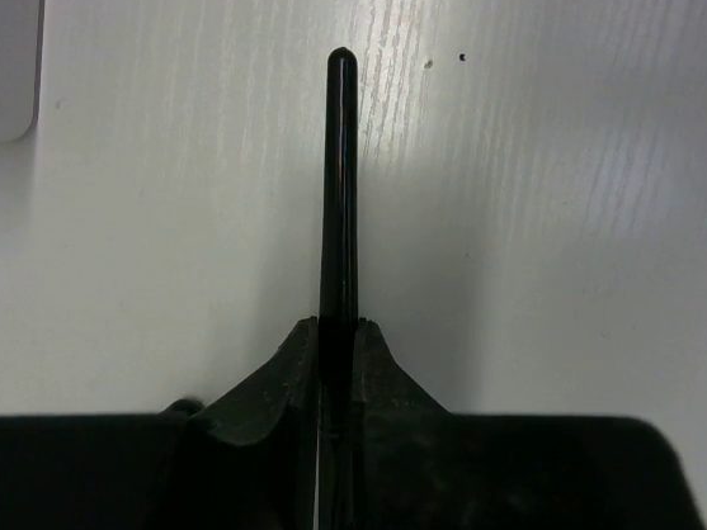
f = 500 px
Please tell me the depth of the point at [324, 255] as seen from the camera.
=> 5.7 inches
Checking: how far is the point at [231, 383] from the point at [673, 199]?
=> 5.6 inches
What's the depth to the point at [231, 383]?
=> 6.1 inches
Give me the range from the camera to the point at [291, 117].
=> 5.6 inches
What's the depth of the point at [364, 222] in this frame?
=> 5.7 inches
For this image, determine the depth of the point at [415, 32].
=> 5.4 inches
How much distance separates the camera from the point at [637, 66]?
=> 5.3 inches
